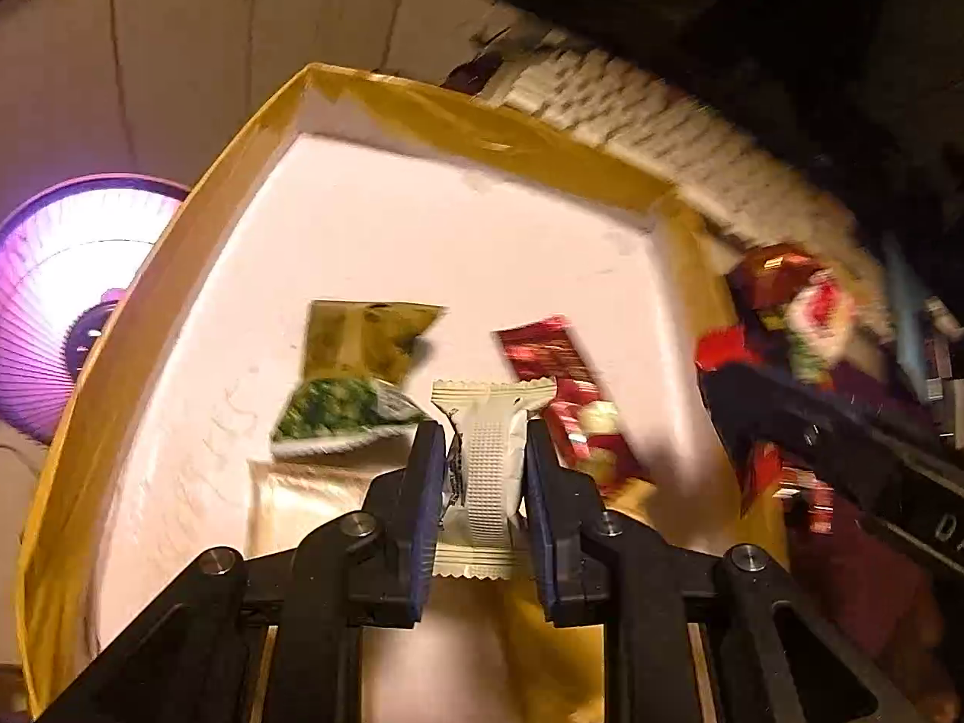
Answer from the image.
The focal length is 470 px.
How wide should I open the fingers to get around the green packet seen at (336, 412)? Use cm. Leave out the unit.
2
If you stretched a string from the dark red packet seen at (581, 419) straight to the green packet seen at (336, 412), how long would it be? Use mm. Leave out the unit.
90
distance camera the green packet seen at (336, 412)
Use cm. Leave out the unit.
14
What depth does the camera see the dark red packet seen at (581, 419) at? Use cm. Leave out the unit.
17
